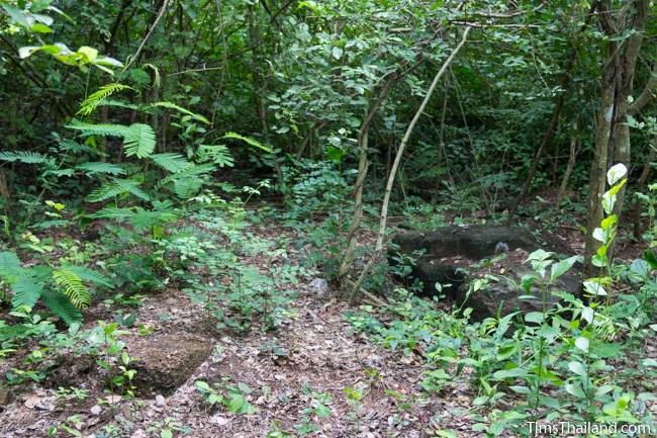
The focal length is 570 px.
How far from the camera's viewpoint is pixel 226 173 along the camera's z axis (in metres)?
8.83

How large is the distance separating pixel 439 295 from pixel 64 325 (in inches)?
127

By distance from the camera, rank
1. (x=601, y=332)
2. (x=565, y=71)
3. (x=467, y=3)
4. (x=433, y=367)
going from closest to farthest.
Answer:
(x=601, y=332) < (x=433, y=367) < (x=467, y=3) < (x=565, y=71)

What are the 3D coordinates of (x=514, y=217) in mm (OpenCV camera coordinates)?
(2531, -14, 7688)

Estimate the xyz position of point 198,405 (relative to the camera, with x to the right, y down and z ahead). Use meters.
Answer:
(-0.77, 1.10, 3.35)

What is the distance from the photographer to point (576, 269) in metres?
5.18

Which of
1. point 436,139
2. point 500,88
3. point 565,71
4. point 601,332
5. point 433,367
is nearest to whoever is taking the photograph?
point 601,332

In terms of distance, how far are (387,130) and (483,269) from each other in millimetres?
3063

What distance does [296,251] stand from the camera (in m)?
6.05

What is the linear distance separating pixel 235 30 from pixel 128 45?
1.78m

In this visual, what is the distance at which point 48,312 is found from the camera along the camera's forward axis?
4289 millimetres

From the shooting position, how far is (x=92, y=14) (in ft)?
18.3

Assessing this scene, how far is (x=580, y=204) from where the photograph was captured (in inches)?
307

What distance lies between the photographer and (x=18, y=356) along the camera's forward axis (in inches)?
145

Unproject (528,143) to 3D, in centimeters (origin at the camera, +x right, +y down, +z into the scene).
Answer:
(311, -118, 881)

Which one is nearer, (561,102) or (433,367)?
(433,367)

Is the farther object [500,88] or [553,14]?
[500,88]

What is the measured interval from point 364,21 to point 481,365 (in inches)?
108

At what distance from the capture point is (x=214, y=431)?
316cm

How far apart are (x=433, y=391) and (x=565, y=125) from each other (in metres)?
5.28

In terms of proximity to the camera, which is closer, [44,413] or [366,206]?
[44,413]

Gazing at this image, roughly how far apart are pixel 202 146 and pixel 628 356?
354 cm

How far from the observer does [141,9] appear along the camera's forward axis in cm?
604
